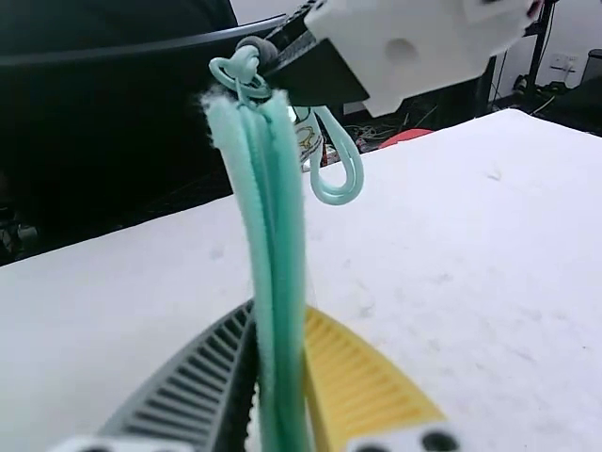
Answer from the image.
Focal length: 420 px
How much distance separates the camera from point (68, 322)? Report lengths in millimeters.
363 mm
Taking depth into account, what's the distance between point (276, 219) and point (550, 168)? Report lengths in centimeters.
50.5 cm
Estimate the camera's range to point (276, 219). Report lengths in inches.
5.0 in
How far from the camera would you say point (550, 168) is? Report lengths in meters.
0.519 m
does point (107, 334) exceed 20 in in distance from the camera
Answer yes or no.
No
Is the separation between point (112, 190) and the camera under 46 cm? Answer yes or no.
No
